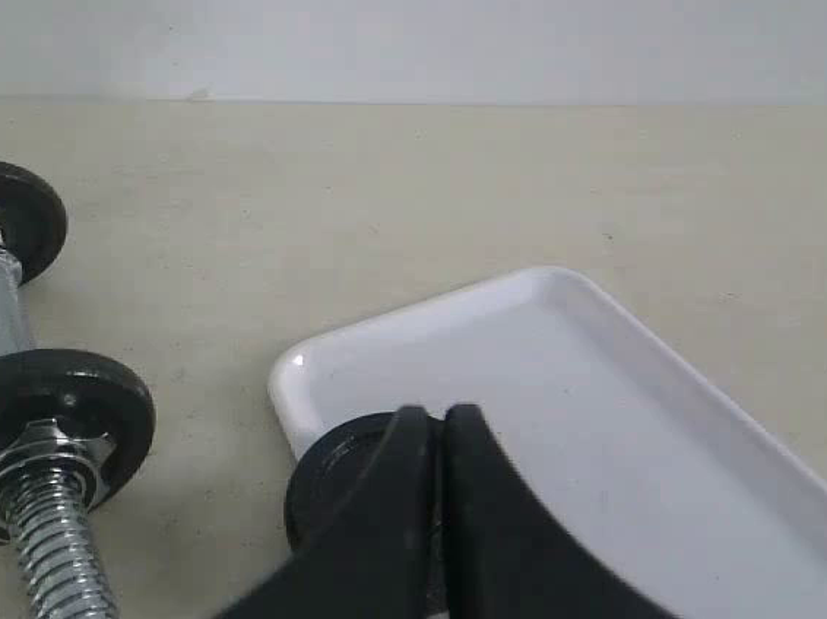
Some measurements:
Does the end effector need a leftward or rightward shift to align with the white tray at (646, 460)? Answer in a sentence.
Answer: For the white tray, it's right.
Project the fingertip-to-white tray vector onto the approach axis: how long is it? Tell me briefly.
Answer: Close to 184 mm.
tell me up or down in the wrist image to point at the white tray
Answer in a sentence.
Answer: Nudge it down.
